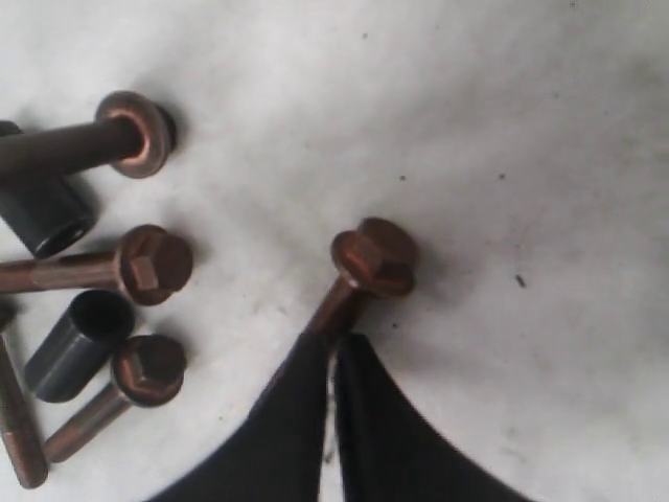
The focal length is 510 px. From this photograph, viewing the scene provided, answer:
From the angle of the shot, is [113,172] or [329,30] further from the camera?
[113,172]

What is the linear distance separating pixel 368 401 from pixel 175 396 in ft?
0.282

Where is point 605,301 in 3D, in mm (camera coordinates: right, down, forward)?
(56, 15, 107)

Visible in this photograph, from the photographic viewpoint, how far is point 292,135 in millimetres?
117

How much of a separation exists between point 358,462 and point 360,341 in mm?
36

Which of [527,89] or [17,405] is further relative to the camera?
[17,405]

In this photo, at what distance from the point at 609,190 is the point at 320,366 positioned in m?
0.066

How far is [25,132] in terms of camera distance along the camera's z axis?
138 mm

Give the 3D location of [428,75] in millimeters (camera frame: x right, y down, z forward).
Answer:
(19, -31, 105)

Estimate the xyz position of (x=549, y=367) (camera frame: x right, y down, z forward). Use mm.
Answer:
(47, 31, 114)

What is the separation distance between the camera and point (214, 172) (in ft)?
0.411

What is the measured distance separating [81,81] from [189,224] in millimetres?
45

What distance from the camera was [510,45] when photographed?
3.89 inches

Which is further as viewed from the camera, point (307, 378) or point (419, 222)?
point (419, 222)

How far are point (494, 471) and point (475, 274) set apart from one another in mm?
51

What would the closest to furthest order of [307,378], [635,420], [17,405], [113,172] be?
[307,378]
[635,420]
[113,172]
[17,405]

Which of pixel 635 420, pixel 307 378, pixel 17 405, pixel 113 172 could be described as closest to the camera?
pixel 307 378

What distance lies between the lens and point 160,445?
15.8cm

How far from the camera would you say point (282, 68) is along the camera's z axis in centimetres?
11.3

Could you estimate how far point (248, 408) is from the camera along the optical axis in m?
0.144

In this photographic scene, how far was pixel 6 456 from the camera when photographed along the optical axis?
0.600ft

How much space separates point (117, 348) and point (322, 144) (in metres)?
0.080

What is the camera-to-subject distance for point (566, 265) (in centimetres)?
10.7
